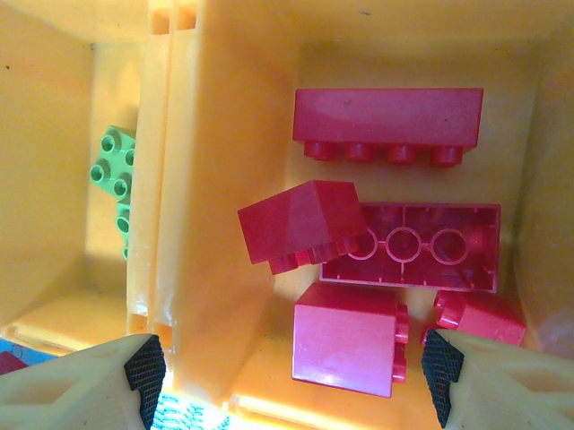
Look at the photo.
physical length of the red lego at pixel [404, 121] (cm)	6
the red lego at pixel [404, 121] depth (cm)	12
